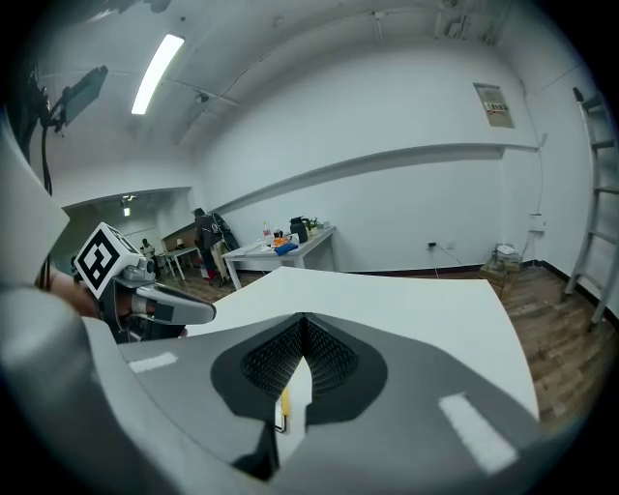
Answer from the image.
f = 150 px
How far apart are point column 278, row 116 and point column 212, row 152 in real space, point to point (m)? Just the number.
1.80
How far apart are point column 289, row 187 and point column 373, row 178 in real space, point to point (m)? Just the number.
1.08
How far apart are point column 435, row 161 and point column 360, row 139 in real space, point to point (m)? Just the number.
0.81
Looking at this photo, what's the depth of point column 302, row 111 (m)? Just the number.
1.44
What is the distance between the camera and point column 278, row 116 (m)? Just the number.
1.60
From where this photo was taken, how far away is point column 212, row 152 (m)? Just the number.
2.41
